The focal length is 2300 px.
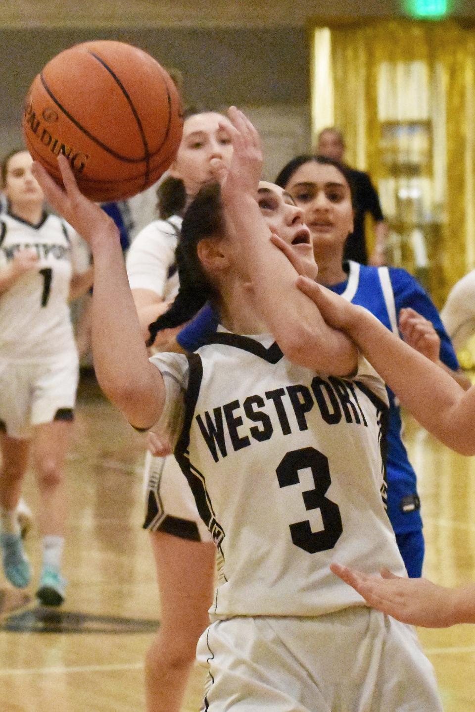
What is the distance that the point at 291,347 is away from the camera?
3.54 meters

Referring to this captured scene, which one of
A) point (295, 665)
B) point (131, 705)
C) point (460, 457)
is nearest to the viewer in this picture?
point (295, 665)

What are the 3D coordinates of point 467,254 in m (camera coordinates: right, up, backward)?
(2.64, 1.16, -26.37)

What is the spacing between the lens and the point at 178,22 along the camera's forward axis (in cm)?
2561

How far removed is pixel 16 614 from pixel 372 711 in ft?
18.1

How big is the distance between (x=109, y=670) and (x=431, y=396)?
13.7 ft

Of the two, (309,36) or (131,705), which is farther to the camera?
(309,36)

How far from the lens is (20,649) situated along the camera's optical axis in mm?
7977

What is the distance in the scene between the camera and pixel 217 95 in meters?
26.2

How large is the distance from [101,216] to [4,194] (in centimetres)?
787

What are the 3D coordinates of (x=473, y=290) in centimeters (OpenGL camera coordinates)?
(62, 17, -610)

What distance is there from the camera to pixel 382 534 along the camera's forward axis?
3754mm

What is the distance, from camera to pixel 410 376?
11.5ft

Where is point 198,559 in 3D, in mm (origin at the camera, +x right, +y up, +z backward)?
(-94, -490, -5555)

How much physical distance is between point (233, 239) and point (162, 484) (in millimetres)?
1772

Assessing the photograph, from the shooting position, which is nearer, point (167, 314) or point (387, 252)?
point (167, 314)

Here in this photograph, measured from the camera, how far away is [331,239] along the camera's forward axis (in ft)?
18.2

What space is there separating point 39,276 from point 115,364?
6984 millimetres

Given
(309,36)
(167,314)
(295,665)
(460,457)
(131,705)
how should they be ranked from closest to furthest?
(295,665) → (167,314) → (131,705) → (460,457) → (309,36)

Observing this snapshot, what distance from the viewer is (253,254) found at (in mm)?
3604

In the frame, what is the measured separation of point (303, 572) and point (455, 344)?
2.60m

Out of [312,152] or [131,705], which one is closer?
[131,705]

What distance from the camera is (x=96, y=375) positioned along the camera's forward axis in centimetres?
360
